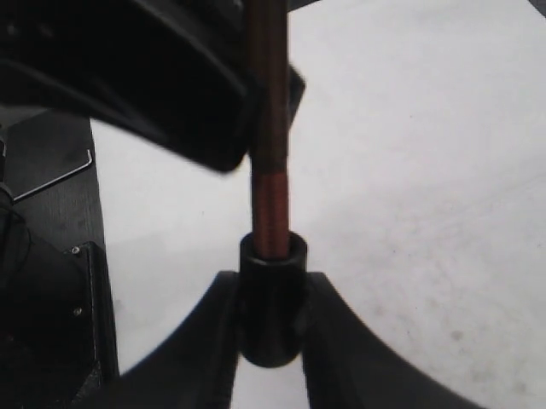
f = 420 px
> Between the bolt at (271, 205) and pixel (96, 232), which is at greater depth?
pixel (96, 232)
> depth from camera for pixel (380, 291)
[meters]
approx. 0.38 meters
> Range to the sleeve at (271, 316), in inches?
approx. 4 inches
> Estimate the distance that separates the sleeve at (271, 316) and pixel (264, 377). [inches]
approx. 11 inches
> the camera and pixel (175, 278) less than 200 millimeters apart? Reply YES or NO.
NO
